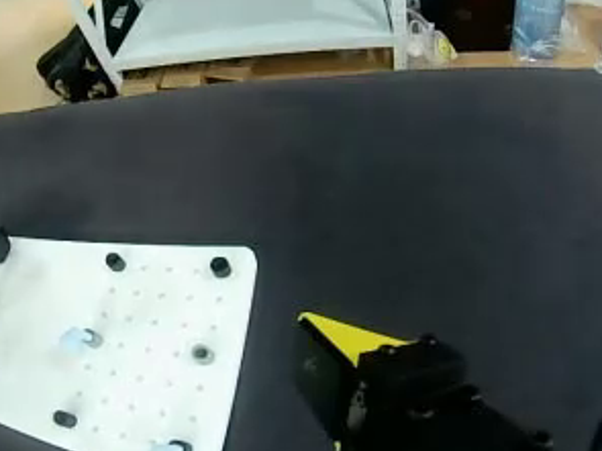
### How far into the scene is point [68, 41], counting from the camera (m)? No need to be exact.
1.62 m.

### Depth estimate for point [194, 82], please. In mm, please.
1524 mm.

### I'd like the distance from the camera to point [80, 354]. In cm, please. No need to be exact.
26 cm.

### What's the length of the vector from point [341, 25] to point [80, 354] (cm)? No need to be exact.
143 cm.

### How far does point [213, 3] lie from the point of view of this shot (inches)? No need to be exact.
64 in.

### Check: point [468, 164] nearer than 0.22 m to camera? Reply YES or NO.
NO.

